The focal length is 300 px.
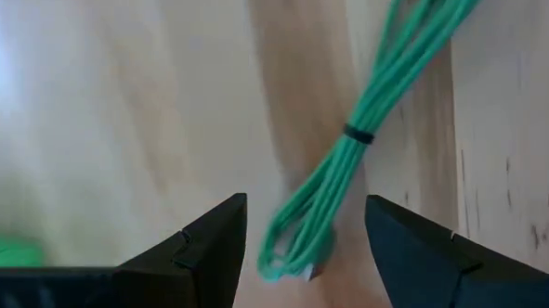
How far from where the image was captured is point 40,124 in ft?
0.552

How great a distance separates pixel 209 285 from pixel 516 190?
16.1 centimetres

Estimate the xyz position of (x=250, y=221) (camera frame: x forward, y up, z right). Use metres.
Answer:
(0.168, -0.038, -0.013)

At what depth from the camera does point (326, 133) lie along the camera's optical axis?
0.153m

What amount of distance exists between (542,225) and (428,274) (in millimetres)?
133

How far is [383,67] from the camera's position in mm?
132

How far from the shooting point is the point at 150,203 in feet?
0.564

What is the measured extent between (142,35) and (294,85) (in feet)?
0.261

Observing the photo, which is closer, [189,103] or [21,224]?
[189,103]

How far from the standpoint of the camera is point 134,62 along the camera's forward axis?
155 millimetres

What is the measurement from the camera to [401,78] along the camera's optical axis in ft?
0.441

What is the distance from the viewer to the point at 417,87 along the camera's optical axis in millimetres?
143

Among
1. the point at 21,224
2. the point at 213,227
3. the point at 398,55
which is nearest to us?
the point at 213,227

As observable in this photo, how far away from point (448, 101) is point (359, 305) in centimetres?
12.3

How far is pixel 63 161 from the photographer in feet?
0.564

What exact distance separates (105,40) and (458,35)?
17.1cm

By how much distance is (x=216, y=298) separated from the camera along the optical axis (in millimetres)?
71

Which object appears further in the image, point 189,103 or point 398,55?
point 189,103

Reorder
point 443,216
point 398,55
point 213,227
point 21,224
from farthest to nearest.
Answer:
point 21,224, point 443,216, point 398,55, point 213,227

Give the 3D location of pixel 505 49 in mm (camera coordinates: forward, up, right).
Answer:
(136, 48, 106)

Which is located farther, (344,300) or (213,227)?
(344,300)

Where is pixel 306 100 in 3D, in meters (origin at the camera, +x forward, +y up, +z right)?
(0.150, 0.026, 0.016)

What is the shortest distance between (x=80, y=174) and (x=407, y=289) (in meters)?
0.176
